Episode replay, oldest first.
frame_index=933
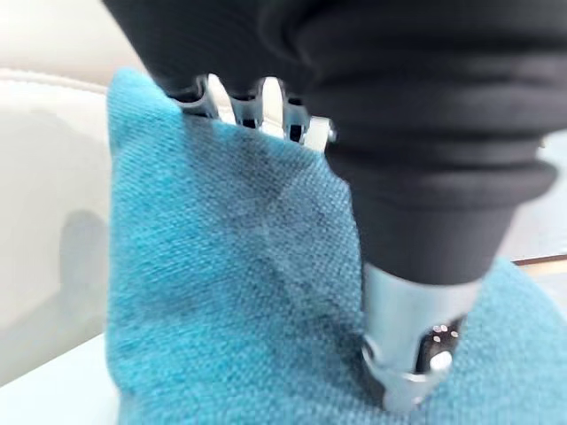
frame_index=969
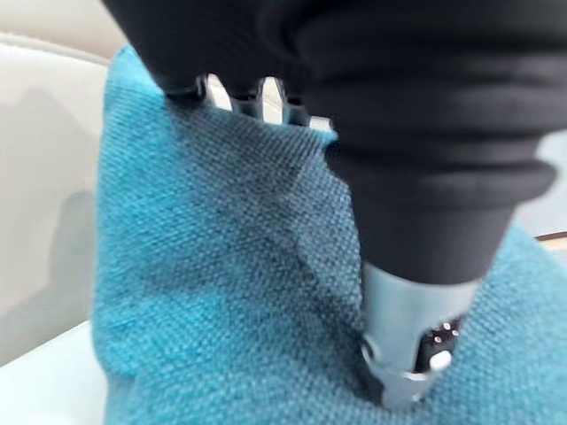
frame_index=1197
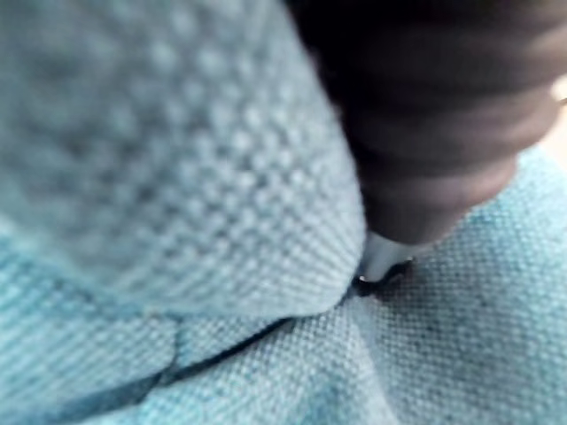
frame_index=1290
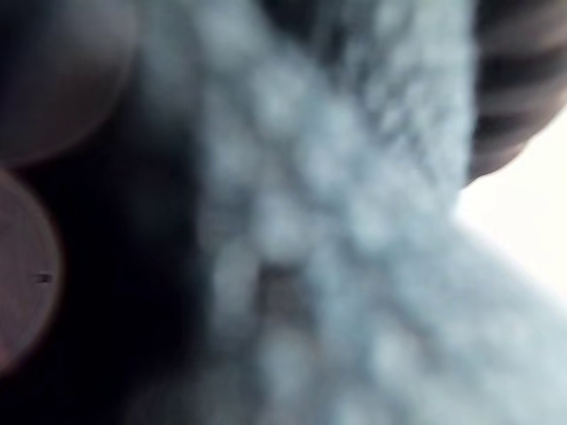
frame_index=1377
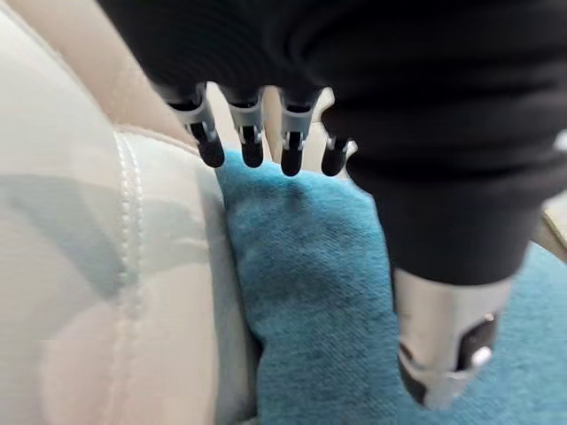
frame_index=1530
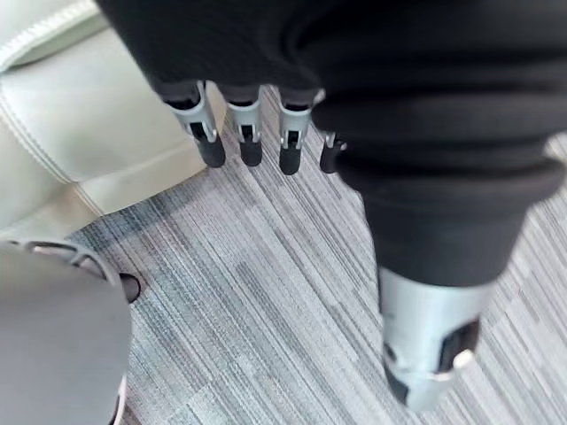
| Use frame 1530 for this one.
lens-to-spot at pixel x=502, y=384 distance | 0.804 meters |
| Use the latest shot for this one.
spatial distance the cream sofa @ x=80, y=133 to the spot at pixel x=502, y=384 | 1.156 meters |
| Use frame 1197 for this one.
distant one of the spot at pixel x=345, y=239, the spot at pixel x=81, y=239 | The spot at pixel x=345, y=239 |
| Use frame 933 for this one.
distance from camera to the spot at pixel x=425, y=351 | 0.074 meters |
